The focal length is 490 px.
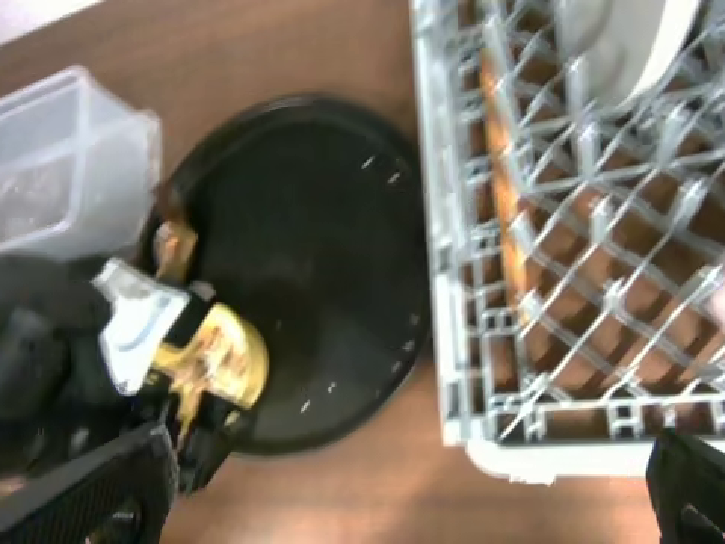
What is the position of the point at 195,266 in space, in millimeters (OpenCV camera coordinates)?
(-182, -6, 556)

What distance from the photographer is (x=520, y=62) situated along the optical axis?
0.423 m

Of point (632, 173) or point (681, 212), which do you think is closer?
point (681, 212)

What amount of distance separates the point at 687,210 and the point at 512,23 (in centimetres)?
23.3

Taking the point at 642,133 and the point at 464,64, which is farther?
the point at 464,64

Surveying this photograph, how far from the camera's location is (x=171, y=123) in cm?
63.1

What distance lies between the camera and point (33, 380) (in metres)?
0.243

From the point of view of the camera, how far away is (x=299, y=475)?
1.480ft

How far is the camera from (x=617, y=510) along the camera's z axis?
1.104 feet

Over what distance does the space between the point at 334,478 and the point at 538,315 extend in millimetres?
228

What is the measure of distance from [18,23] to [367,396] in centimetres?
82.1

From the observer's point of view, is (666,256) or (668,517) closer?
(668,517)

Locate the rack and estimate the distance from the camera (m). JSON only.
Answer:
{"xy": [434, 227], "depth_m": 0.333}

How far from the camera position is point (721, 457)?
0.241 ft

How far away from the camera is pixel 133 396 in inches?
12.65

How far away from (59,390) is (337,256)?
265 mm

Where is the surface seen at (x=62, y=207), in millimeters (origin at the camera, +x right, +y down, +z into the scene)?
(-391, -84, 673)

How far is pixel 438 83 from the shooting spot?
0.378 m
